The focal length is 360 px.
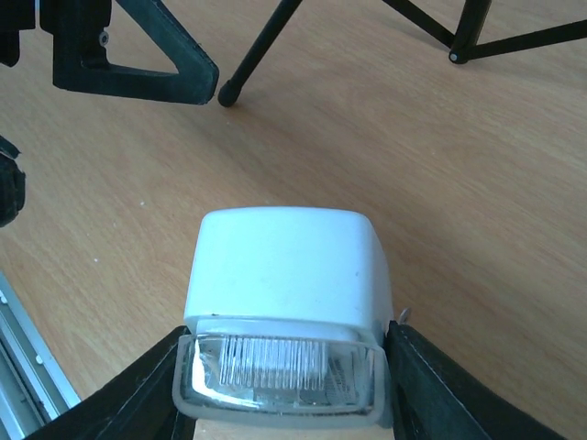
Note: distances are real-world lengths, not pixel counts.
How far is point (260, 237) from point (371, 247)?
0.024 m

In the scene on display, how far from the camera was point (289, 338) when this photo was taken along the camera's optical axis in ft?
0.215

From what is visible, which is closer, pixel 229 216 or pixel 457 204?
pixel 229 216

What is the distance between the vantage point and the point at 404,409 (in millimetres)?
82

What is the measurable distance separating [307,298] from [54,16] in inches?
6.11

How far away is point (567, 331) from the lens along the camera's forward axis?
235 millimetres

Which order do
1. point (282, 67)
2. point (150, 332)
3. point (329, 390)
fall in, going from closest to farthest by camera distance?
point (329, 390), point (150, 332), point (282, 67)

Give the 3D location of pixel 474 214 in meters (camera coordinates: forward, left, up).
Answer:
(0.279, -0.143, 0.003)

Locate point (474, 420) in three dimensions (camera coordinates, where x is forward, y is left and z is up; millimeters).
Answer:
(52, -27, -30)

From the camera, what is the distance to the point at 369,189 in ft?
0.983

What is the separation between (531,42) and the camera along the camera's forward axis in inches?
10.13

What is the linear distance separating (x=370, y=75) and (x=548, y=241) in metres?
0.214

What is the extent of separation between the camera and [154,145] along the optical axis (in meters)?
0.350

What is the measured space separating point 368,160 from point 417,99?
8.3cm

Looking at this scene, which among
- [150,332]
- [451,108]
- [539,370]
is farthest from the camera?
[451,108]

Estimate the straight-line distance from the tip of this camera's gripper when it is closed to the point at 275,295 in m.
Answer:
0.033

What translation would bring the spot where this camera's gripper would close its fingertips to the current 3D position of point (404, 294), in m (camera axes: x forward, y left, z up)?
(0.163, -0.081, -0.022)

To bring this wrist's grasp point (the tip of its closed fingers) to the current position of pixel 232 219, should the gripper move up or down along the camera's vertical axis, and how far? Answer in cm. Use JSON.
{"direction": "up", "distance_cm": 3.3}

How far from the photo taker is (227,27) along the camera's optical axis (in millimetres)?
415

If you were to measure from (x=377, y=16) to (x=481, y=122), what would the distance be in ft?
0.565

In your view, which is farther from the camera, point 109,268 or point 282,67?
point 282,67

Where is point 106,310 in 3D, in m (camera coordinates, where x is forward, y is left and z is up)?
(0.282, 0.145, -0.073)

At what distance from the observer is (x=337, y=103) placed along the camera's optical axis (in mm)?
344

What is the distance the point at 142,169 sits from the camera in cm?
33.9

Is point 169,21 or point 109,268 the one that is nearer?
point 169,21

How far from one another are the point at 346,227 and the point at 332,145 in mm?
258

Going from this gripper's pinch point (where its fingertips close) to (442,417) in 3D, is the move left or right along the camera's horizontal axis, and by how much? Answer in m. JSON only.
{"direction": "right", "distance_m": 0.026}
